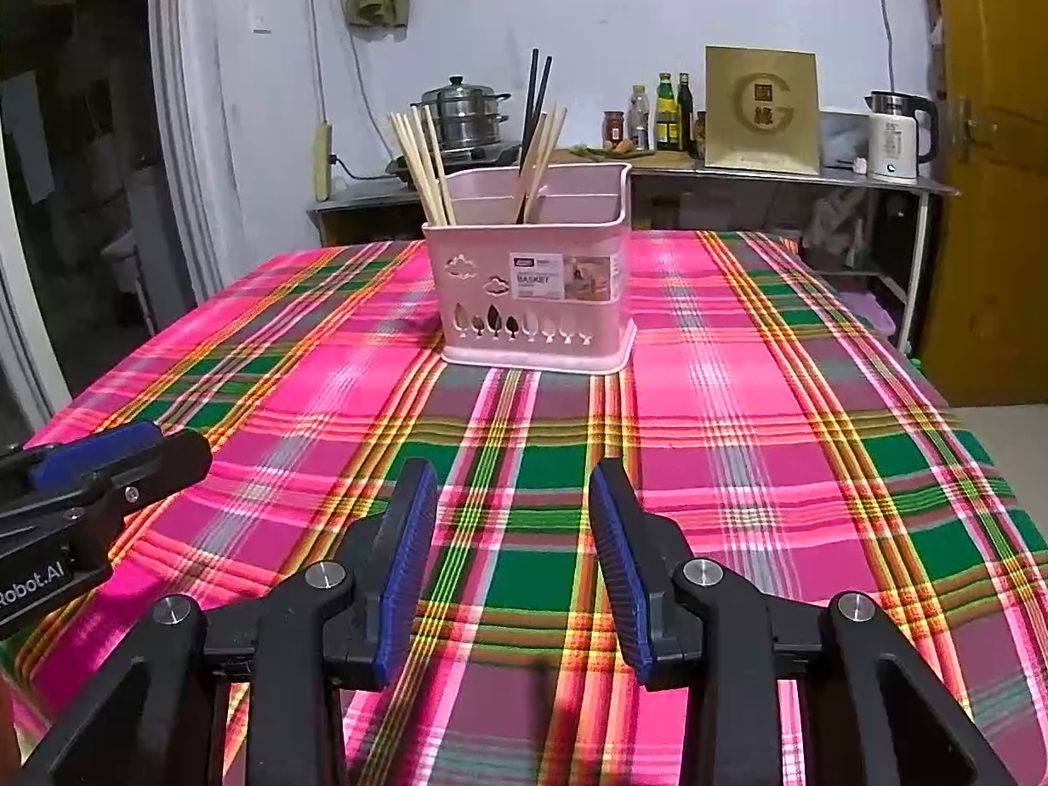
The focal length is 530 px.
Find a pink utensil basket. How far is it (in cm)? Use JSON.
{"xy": [538, 296], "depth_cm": 36.8}
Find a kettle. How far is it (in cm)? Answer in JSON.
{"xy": [892, 150], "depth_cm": 98.4}
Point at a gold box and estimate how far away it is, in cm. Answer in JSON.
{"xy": [760, 92], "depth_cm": 104.0}
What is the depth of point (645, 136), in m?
1.545
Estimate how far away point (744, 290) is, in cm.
49.2
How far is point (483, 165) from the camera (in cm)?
130.7
